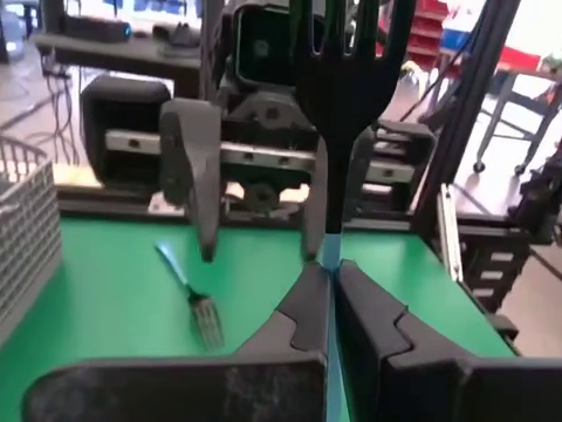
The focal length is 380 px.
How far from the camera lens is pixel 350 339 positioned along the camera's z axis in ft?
0.27

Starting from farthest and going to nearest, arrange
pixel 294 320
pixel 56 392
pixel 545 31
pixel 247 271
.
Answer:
pixel 545 31 > pixel 247 271 > pixel 294 320 > pixel 56 392

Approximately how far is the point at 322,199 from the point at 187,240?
0.40 m

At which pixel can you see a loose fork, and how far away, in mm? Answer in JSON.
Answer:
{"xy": [190, 294], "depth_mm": 423}

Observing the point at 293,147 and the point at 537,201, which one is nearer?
the point at 293,147

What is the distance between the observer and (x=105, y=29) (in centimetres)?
98.6

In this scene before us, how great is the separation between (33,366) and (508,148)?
4.17 metres

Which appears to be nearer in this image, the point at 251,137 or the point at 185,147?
the point at 185,147

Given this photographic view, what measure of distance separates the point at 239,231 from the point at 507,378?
544 mm

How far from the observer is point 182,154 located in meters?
0.18

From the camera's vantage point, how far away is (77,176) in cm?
62.1

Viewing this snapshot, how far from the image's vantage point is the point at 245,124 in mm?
203

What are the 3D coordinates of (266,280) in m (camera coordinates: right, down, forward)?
(-0.018, 0.088, 0.483)

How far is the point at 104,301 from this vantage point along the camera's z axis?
41.5cm

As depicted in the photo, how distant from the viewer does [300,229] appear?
1.971ft

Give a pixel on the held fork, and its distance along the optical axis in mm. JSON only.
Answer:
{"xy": [335, 141], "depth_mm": 98}

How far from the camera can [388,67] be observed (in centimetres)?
8.9

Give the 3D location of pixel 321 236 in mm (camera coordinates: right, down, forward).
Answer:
(16, 10, 150)

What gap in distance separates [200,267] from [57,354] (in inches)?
7.05
